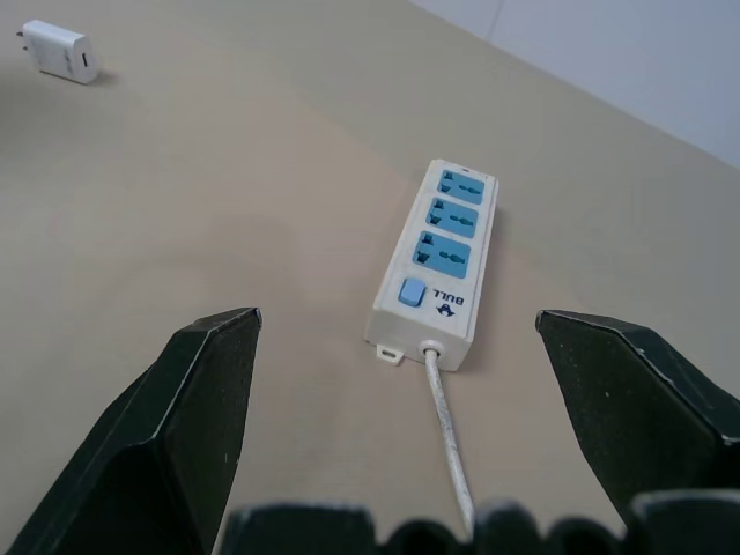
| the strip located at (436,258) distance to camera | 0.270 m |
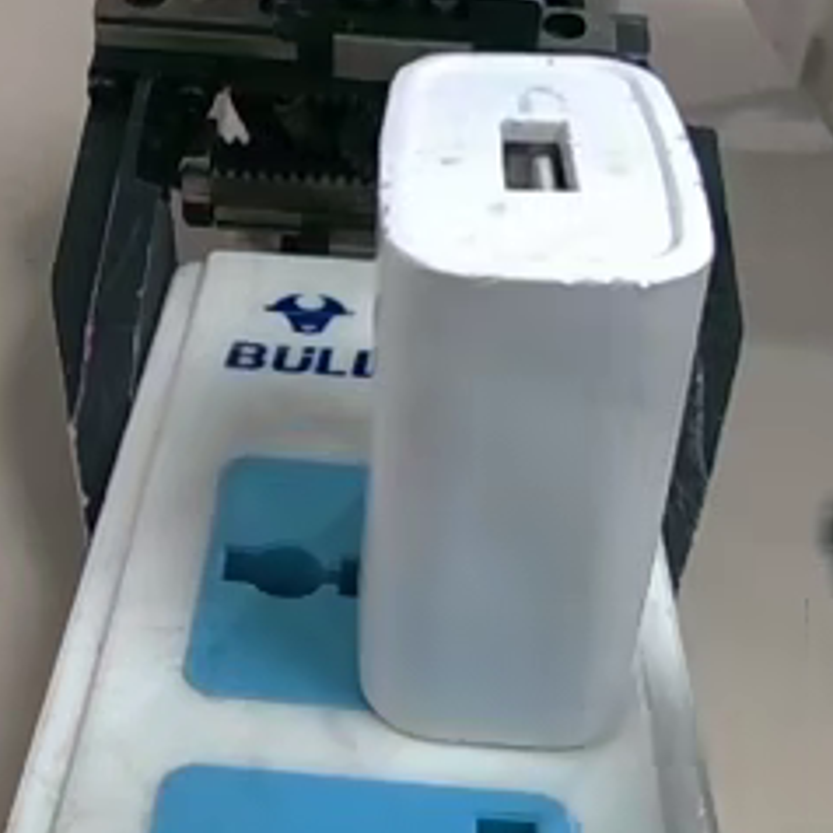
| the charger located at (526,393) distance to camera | 0.101 m |
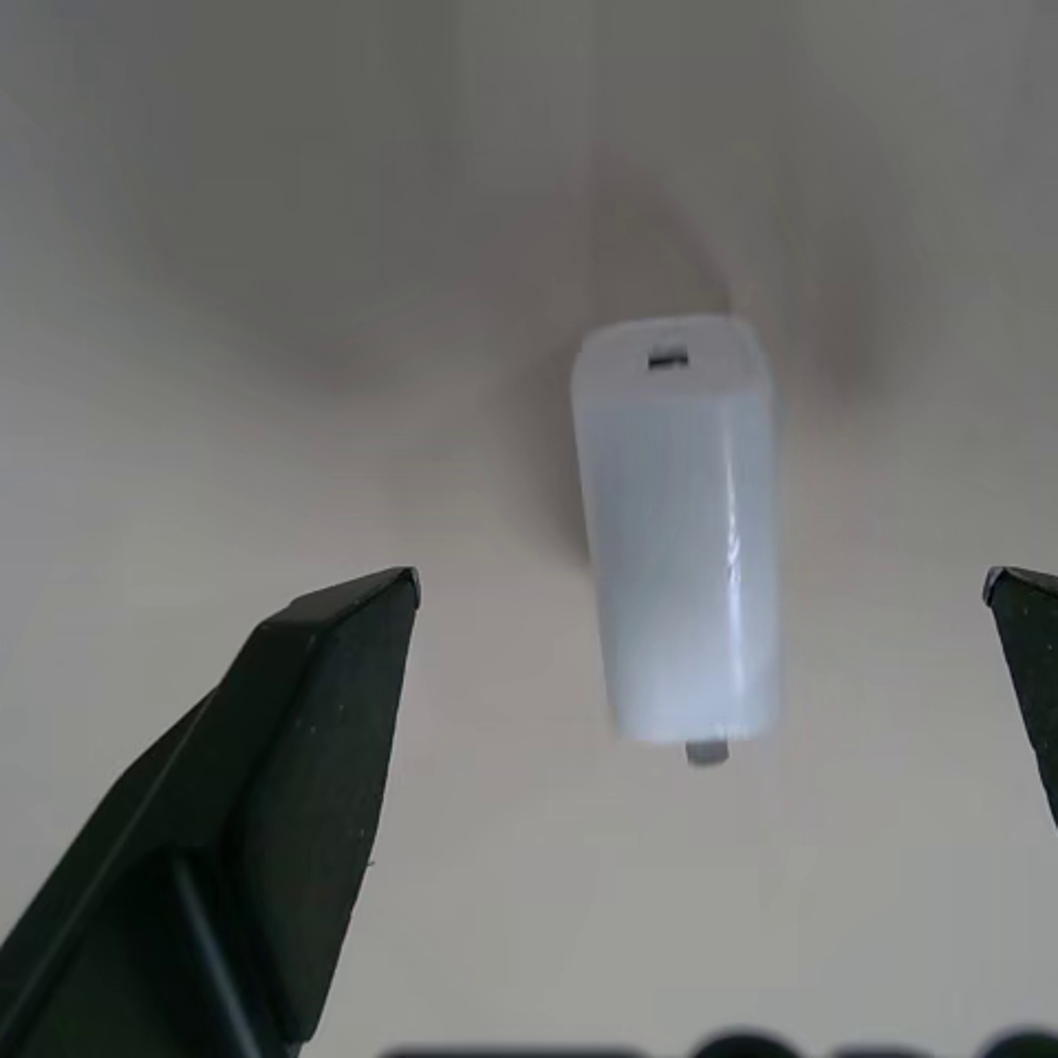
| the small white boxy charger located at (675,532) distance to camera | 0.101 m |
